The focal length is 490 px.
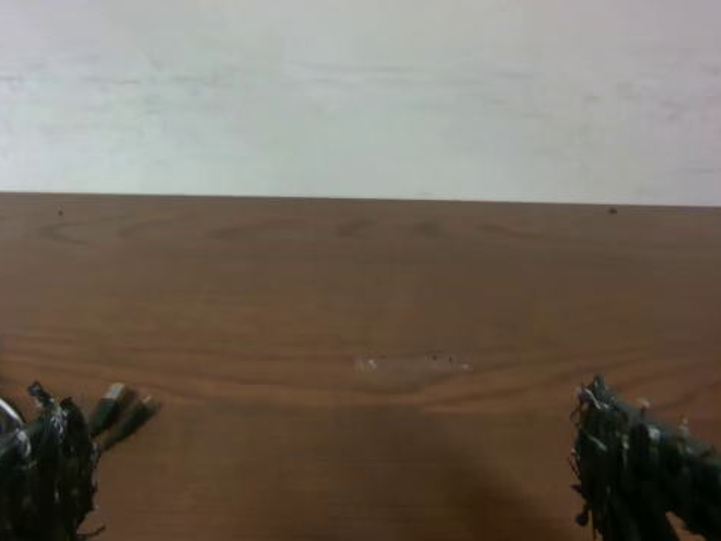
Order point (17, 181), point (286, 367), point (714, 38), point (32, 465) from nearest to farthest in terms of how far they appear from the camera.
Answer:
point (32, 465) → point (286, 367) → point (714, 38) → point (17, 181)

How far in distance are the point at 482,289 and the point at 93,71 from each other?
0.482m

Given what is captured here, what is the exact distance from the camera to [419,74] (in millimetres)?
545

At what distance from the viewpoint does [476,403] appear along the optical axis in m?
0.327

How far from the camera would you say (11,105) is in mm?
538

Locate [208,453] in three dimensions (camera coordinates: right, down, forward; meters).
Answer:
(-0.090, 0.108, 0.282)

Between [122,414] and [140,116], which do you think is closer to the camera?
[122,414]

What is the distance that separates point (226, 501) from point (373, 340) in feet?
0.529

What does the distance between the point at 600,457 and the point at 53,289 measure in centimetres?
45.7

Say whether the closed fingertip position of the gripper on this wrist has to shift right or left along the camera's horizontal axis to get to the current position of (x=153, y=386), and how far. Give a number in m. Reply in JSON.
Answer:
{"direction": "left", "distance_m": 0.134}

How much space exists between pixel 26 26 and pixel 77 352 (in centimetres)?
39.0

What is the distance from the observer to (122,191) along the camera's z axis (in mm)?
597

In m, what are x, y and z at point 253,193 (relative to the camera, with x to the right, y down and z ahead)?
(-0.136, -0.097, 0.605)

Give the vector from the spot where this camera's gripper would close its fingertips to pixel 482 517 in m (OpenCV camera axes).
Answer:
(0.071, 0.095, 0.164)

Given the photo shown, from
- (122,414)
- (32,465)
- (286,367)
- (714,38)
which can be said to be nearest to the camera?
(32,465)

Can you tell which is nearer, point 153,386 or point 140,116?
point 153,386

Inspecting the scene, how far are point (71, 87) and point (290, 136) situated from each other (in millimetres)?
257

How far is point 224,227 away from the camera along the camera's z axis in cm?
53.1

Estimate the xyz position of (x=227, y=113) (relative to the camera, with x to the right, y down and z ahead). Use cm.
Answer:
(-15.5, -18.2, 55.5)

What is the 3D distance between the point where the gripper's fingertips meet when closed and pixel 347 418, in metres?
0.225

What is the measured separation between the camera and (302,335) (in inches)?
14.91

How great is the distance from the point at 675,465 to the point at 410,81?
1.745 ft

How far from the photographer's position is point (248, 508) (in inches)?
10.02

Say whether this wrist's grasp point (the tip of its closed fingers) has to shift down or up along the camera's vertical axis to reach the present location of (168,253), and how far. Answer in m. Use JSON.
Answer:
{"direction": "up", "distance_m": 0.052}

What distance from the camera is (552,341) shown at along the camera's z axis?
38.5cm

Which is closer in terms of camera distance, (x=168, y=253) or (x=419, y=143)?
(x=168, y=253)

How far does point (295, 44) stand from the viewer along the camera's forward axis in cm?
52.3
